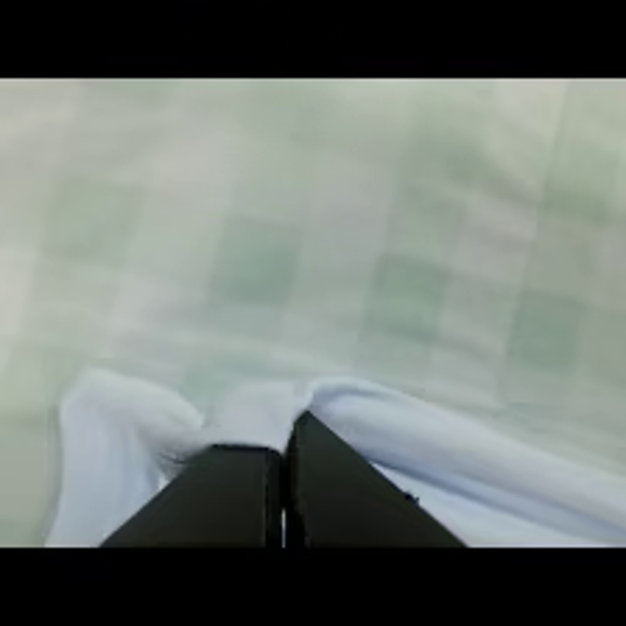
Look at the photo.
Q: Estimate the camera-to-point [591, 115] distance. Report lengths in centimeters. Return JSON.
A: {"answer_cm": 35.4}
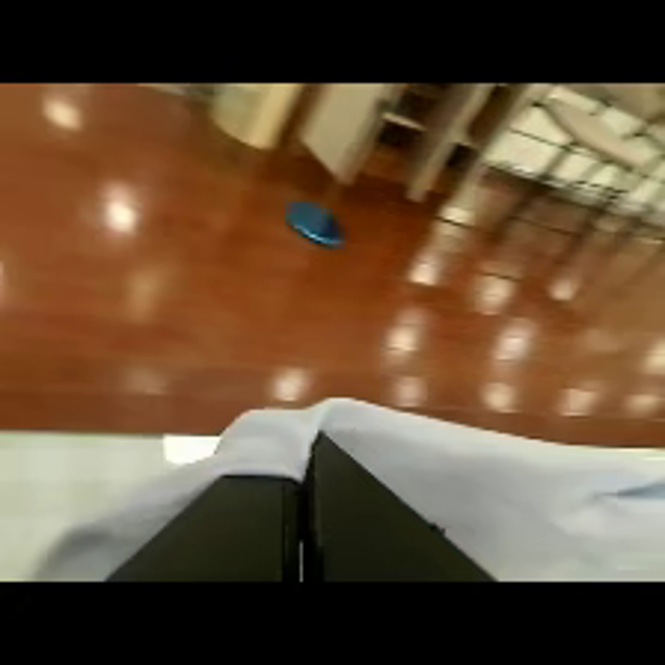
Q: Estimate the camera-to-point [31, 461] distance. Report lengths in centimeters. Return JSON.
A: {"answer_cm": 74.3}
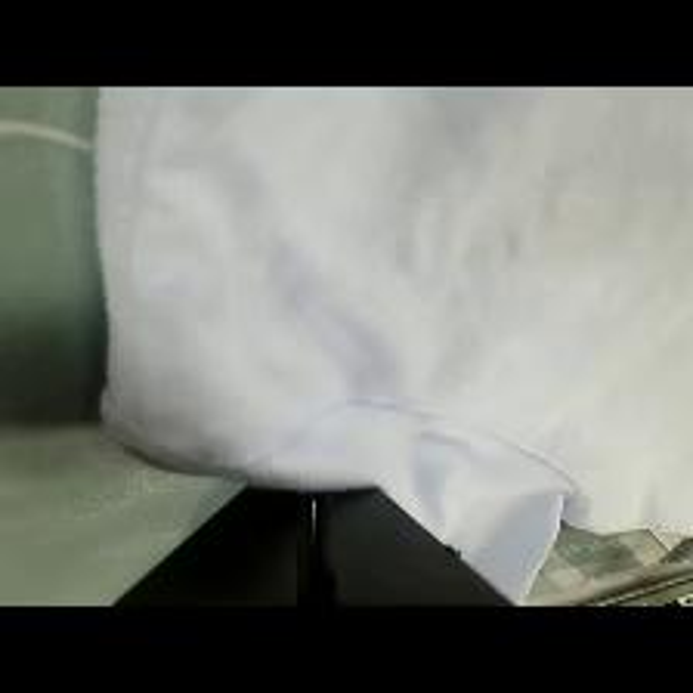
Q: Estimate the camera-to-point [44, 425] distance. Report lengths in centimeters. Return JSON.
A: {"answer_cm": 13.0}
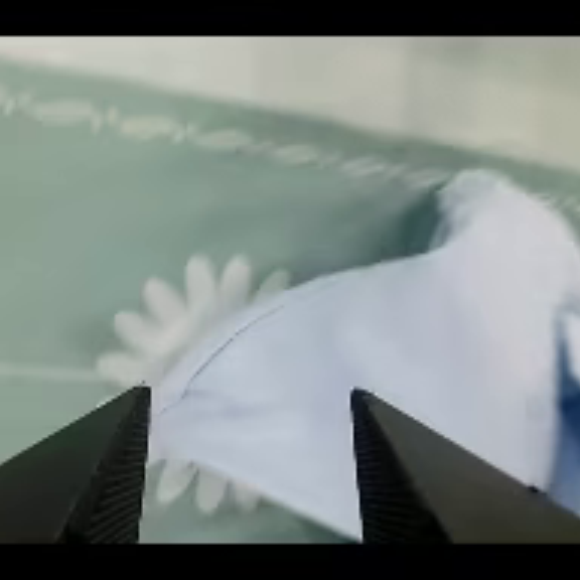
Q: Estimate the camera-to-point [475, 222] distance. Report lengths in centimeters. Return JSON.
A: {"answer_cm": 36.4}
